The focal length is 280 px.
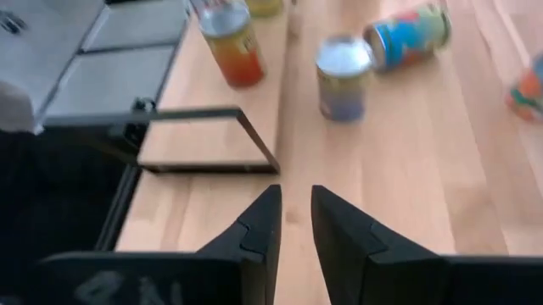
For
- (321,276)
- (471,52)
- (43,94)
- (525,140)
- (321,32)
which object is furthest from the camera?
(43,94)

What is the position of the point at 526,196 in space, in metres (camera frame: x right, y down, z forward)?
(0.284, 0.049, 0.303)

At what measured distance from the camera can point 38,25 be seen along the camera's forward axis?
8.132ft

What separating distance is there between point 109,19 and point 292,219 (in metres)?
2.679

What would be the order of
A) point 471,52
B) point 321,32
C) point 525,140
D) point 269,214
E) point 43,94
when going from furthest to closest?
point 43,94 > point 321,32 > point 471,52 > point 525,140 > point 269,214

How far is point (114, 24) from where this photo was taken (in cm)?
222.4

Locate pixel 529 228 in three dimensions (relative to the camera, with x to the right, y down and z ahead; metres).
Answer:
(0.273, 0.080, 0.288)

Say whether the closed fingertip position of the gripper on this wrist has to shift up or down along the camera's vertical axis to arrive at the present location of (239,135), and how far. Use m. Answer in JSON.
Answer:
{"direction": "up", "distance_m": 0.041}

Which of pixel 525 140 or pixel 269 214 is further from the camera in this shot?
pixel 525 140

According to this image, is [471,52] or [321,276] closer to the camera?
[321,276]

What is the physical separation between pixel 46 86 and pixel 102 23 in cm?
70.9

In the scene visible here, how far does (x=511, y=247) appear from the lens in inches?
11.12

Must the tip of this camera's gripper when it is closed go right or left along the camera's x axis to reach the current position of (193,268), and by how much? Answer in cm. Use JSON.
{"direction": "left", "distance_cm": 2.0}

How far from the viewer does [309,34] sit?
0.509 metres

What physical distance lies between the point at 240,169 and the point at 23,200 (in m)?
0.486

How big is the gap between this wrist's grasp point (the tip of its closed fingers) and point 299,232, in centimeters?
24.1

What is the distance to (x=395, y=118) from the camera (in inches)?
15.17

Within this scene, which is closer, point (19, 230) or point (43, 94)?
point (19, 230)

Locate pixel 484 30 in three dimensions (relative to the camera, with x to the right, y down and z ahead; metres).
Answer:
(0.335, -0.191, 0.426)

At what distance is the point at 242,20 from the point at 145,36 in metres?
2.060

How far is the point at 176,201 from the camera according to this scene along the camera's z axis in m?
0.394

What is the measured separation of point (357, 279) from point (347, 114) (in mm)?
342

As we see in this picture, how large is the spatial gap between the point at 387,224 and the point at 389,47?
0.243 meters

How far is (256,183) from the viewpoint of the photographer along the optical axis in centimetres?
38.1

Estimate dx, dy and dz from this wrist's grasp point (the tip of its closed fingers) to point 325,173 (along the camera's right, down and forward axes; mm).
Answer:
(62, 9, 258)

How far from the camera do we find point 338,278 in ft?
0.250

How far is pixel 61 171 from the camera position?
0.550m
